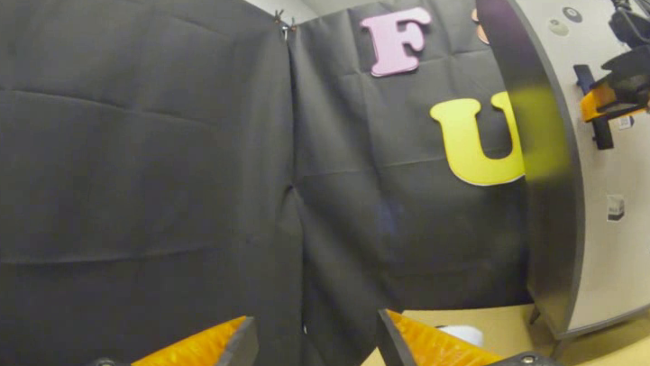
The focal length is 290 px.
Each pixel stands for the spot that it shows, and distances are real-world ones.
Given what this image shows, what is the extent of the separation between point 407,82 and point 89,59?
99.0 centimetres

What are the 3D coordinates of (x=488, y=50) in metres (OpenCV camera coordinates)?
(0.574, -0.515, 0.787)

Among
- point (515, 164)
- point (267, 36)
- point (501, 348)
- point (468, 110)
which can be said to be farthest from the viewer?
point (267, 36)

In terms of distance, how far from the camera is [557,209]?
0.375 metres

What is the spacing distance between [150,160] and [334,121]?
651 mm

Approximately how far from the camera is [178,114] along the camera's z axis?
2.329 feet

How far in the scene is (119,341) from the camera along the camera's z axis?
1.424ft

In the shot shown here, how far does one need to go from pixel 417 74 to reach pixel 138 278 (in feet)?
3.577

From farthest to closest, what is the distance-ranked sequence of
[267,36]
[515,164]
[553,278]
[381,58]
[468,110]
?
[267,36]
[381,58]
[468,110]
[515,164]
[553,278]

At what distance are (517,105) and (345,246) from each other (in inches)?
28.73

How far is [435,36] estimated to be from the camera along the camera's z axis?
88.7 cm

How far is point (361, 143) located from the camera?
0.971 metres

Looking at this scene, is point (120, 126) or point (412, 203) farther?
point (412, 203)

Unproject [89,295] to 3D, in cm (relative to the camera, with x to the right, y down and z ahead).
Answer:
(-50.1, 28.2, 41.7)

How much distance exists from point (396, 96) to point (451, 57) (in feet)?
0.874

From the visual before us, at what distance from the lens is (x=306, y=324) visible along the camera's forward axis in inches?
39.99

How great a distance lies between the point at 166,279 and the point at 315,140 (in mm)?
723

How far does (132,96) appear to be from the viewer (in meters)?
0.592

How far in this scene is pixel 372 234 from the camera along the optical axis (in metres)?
0.928

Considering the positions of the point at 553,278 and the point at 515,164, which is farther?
the point at 515,164

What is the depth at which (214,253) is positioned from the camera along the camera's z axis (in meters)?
0.727

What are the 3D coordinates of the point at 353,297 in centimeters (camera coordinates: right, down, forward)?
(10.4, 46.4, 95.3)

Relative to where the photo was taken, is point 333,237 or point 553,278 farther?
point 333,237
